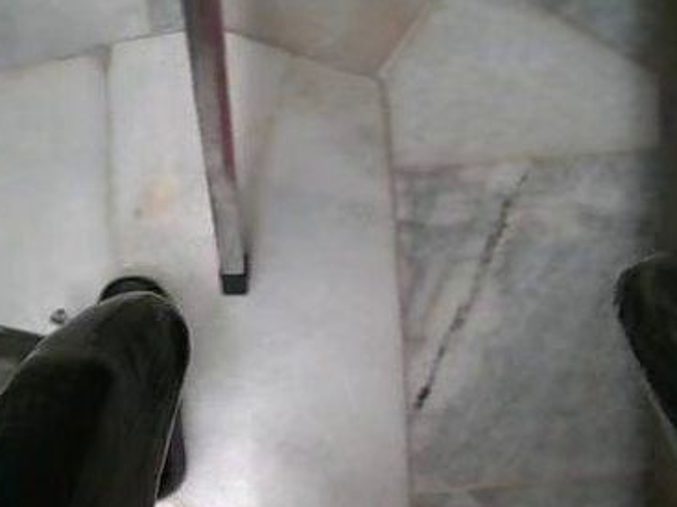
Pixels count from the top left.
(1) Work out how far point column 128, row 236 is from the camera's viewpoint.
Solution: ~60.4 centimeters
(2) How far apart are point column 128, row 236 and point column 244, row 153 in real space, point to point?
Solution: ~11.6 centimeters
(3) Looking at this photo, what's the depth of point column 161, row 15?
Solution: ~59.9 centimeters
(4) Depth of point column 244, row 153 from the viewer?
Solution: ~61.1 centimeters
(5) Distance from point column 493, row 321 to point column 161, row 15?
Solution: ~36.7 centimeters
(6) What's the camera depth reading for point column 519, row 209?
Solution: ~63.4 centimeters
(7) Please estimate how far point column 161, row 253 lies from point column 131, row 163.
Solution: ~7.6 centimeters
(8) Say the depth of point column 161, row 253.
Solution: ~60.7 centimeters
